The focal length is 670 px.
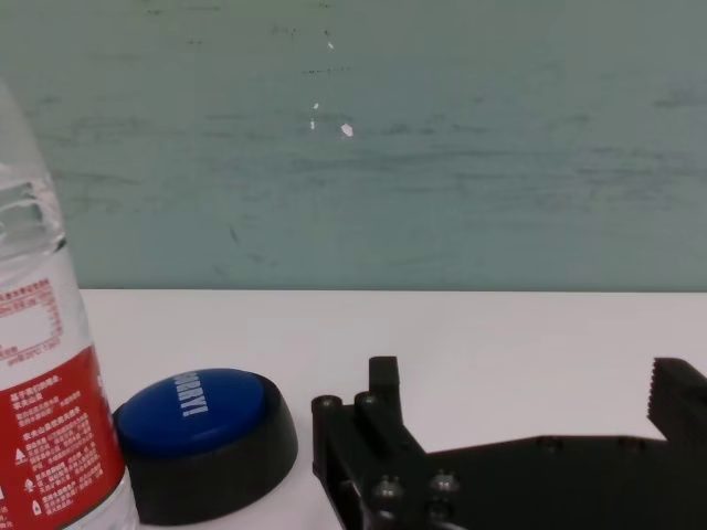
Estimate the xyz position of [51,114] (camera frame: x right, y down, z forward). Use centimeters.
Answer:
(-25.1, -12.9, 54.3)

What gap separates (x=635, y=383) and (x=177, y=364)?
0.889ft

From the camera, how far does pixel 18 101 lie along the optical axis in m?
0.546

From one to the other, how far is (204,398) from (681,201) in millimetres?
333

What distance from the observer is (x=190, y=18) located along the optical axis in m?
0.484

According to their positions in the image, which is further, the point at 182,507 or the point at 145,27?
the point at 145,27

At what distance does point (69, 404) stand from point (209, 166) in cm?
32.9

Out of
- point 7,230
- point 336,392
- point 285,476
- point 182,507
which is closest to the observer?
point 7,230

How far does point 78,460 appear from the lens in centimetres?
22.2

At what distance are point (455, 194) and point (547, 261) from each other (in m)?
0.081

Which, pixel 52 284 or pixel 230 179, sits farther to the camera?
pixel 230 179

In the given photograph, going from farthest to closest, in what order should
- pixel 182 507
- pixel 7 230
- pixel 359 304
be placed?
pixel 359 304 → pixel 182 507 → pixel 7 230

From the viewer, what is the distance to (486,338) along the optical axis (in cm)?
41.9

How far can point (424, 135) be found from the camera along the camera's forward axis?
0.468 m

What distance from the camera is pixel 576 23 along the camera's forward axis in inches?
16.52

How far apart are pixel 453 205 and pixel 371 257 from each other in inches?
2.99

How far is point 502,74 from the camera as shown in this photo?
1.448 ft

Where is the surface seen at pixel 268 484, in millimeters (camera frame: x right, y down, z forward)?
(-41, 91, 290)

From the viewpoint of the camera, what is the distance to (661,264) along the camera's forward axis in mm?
465

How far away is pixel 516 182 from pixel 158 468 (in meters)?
0.306

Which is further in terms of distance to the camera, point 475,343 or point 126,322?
point 126,322

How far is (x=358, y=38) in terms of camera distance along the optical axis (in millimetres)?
457

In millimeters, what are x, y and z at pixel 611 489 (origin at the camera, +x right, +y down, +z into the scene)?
(41, 35, 111)
